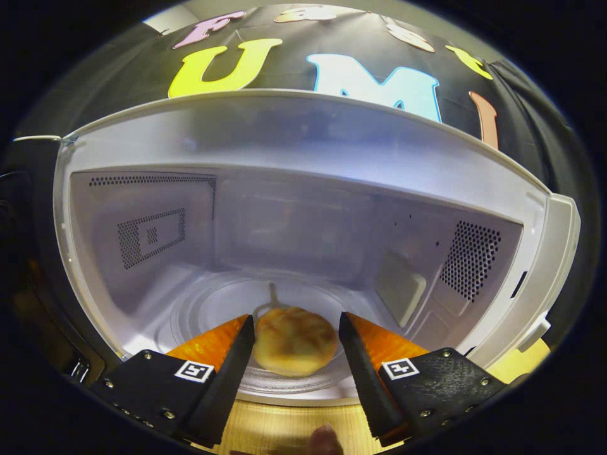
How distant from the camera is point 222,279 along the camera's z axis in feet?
0.901

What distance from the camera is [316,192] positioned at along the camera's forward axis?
0.968ft

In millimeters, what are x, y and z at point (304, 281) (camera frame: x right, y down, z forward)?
(2, 95, 307)

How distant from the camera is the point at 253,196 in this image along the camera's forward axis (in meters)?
0.292

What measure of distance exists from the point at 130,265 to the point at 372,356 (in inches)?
7.98

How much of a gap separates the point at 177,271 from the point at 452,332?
30.4 cm

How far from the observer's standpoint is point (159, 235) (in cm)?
18.8

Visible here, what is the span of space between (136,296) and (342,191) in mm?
300

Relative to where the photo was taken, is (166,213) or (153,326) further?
(166,213)

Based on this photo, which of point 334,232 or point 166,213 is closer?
point 166,213

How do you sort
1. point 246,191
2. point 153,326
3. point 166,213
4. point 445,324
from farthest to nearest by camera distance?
1. point 246,191
2. point 166,213
3. point 153,326
4. point 445,324

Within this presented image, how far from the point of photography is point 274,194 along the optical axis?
293mm

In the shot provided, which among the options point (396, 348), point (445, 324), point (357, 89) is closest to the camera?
point (396, 348)

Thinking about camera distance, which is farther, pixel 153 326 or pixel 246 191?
pixel 246 191

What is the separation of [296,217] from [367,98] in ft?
1.069

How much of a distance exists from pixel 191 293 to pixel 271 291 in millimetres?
108

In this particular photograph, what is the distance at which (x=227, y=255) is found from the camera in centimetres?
31.5

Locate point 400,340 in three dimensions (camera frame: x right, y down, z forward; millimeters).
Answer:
(55, 71, 90)

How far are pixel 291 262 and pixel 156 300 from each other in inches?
8.24

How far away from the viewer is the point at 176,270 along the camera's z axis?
8.91 inches

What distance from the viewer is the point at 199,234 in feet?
0.908

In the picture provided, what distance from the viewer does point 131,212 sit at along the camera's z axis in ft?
0.442

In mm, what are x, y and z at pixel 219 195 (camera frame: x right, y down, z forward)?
(-124, -56, 288)
